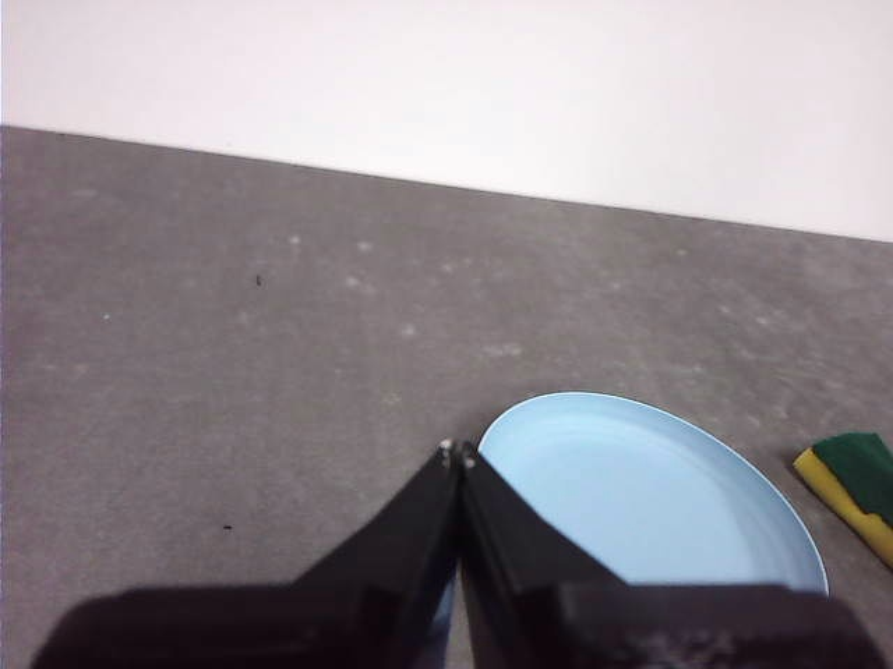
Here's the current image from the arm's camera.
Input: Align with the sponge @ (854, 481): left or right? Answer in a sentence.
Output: In this image, the sponge @ (854, 481) sits on the gripper's right.
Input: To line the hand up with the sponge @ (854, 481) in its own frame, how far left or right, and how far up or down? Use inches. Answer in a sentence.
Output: Aligning the claw with the sponge @ (854, 481) in the gripper's own frame takes 10.4 inches to the right and 6.6 inches down.
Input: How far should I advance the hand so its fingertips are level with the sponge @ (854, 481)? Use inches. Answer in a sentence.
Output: Projected onto the approach axis, the distance from the fingertips to the sponge @ (854, 481) comes to 9.8 inches.
